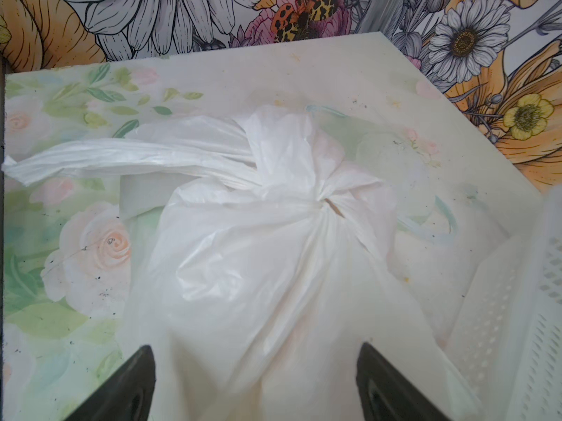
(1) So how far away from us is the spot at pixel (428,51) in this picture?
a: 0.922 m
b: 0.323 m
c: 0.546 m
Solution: c
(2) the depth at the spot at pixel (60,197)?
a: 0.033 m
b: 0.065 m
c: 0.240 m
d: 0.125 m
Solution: c
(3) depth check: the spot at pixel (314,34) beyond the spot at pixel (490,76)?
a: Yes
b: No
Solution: a
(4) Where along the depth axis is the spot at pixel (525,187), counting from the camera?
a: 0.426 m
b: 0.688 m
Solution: a
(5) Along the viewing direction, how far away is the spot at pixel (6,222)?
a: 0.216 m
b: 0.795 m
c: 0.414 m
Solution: a
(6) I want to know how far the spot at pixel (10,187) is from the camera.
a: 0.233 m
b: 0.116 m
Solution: a
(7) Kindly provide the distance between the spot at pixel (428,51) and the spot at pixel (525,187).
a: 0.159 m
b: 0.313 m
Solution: b
